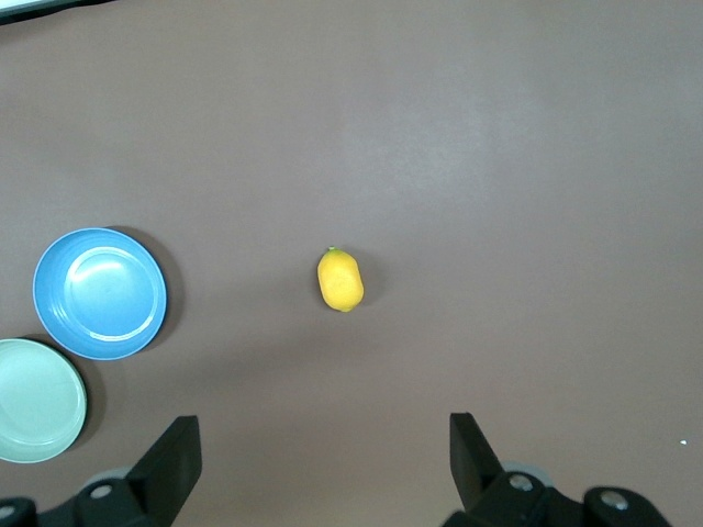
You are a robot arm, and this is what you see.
Prompt: Is the distance from the camera to the mint plate near column 38, row 400 greater than the distance to the lemon near column 342, row 279? Return a boolean.
Response: True

Prompt: Give me the direct distance from the mint plate near column 38, row 400 to the point at column 494, row 305.
Response: 70.9 centimetres

Prompt: Measure the straight-line distance from the point at column 263, row 48 to the lemon near column 342, row 279.
Response: 34.4 centimetres

Prompt: Is the point at column 92, row 154 less than 100 centimetres out from the lens? Return a boolean.
Response: True

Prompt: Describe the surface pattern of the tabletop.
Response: The tabletop is a plain greyish-brown with no bold pattern, only soft shadows and faint reflections.

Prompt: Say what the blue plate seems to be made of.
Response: It seems to be made of a smooth, glossy material such as plastic or glazed ceramic.

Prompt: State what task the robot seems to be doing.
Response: Possibly picking up the lemon to put it on a plate

